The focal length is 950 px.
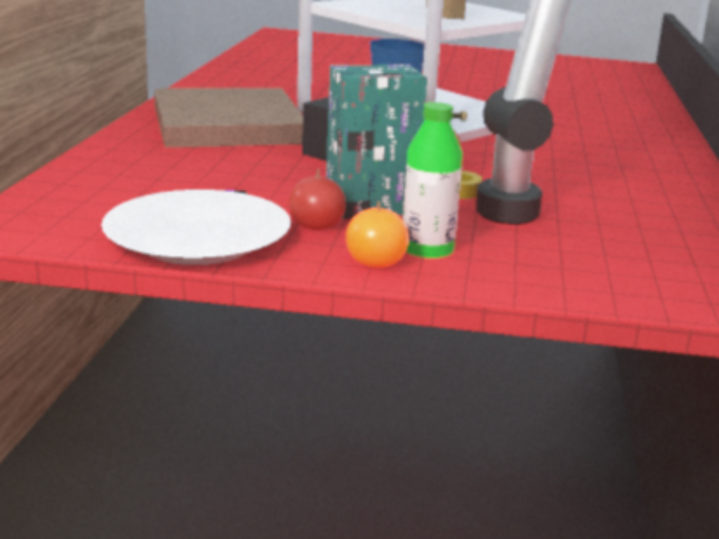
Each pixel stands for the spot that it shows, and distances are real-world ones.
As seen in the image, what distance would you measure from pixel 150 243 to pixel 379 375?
1175mm

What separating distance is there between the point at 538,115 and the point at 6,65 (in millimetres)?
992

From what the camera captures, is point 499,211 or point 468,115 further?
point 468,115

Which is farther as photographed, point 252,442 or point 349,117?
point 252,442

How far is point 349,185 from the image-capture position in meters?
1.068

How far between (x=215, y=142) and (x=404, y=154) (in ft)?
1.121

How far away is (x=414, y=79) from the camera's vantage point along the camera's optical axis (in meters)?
1.036

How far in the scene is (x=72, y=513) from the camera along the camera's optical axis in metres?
1.665

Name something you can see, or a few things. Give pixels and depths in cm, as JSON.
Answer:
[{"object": "plate", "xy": [196, 225], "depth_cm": 103.5}, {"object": "bottle", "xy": [433, 185], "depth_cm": 95.9}, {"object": "box", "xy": [227, 117], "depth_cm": 133.1}]

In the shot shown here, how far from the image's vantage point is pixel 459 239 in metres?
1.042

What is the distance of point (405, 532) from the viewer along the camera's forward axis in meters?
1.637

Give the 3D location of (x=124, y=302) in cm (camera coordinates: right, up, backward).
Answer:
(-54.3, -7.5, -228.2)

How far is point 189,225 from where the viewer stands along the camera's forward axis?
3.392 ft

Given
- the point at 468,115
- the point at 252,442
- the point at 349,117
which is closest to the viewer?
the point at 349,117

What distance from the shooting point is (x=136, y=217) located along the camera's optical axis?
1.023 metres

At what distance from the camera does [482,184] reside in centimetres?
111.1

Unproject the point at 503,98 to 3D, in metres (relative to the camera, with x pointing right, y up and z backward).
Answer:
(0.163, 0.194, -1.062)

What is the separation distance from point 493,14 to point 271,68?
490 mm
